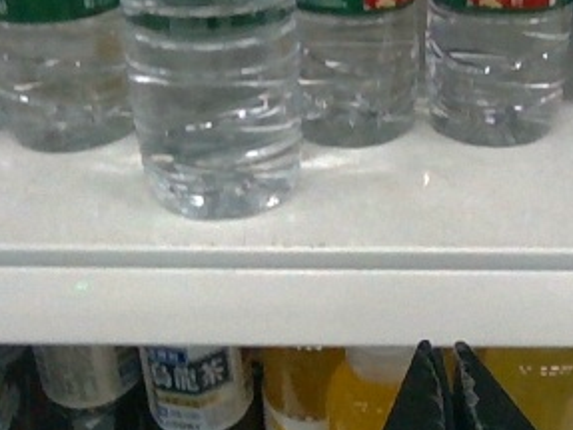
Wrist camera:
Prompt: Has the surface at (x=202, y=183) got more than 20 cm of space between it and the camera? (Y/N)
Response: Y

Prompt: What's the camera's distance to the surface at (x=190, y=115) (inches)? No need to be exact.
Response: 12 in

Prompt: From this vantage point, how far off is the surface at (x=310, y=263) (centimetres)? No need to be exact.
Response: 29 cm

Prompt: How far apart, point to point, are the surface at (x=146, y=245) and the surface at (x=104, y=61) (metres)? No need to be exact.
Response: 0.10 m

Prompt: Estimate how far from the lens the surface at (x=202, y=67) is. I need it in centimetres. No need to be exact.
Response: 28 cm

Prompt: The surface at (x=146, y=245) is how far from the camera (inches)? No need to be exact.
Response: 12 in

